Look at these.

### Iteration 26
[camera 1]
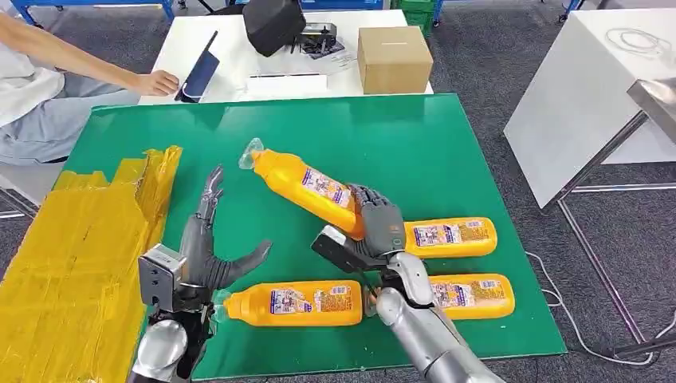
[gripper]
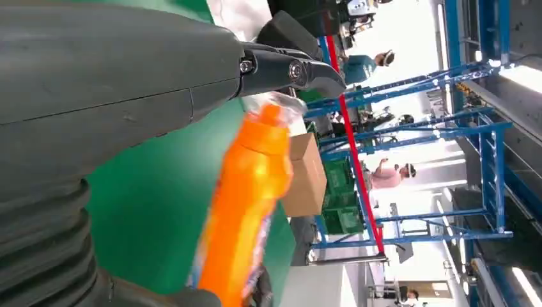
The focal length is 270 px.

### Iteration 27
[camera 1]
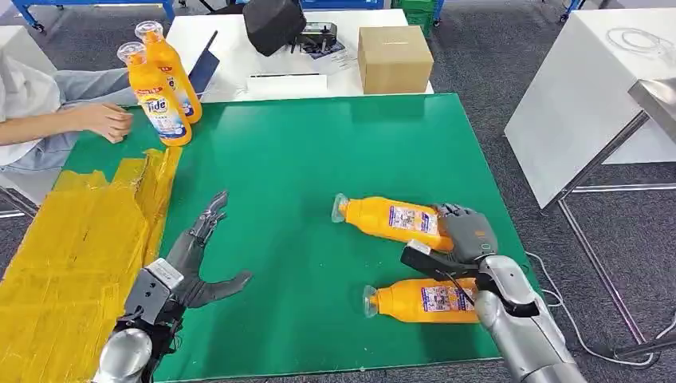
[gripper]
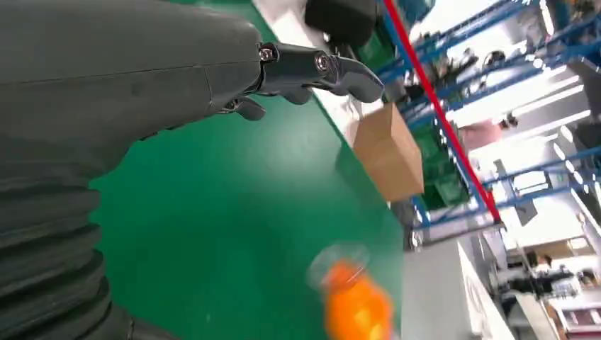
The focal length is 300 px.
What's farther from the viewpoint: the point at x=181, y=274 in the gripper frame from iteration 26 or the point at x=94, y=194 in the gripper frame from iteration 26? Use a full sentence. Comparing the point at x=94, y=194 in the gripper frame from iteration 26 and the point at x=181, y=274 in the gripper frame from iteration 26, the more distant object is the point at x=181, y=274 in the gripper frame from iteration 26.
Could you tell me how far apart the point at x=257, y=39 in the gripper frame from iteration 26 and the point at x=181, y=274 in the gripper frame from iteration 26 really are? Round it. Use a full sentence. Going straight from the point at x=257, y=39 in the gripper frame from iteration 26 to the point at x=181, y=274 in the gripper frame from iteration 26 covers 0.79 metres.
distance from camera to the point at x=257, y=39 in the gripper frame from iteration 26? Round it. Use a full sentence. The distance from the camera to the point at x=257, y=39 in the gripper frame from iteration 26 is 0.95 metres.
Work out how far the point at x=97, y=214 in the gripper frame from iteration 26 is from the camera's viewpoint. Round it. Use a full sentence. The point at x=97, y=214 in the gripper frame from iteration 26 is at a depth of 0.34 metres.
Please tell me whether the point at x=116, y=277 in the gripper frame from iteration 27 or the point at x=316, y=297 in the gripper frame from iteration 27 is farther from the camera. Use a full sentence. As for the point at x=116, y=277 in the gripper frame from iteration 27 and the point at x=316, y=297 in the gripper frame from iteration 27, the farther away is the point at x=316, y=297 in the gripper frame from iteration 27.
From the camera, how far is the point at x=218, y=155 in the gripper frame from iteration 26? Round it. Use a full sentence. The camera sees the point at x=218, y=155 in the gripper frame from iteration 26 at a depth of 0.61 metres.
